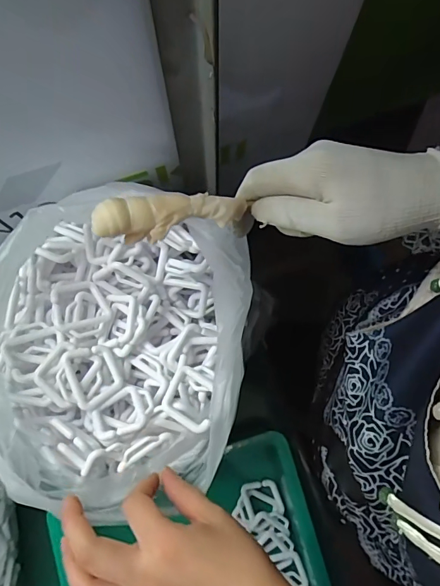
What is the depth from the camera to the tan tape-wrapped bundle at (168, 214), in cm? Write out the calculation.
Edge pixels: (91, 224), (247, 210)
Actual size across the view ≈ 10.2 cm
Size in pixels = √((247 - 91)² + (224 - 210)²) = 157 px
Focal length ≈ 420 px
Depth = focal length · actual size / size in pixels = 420 · 10.2 / 157 = 27.3 cm
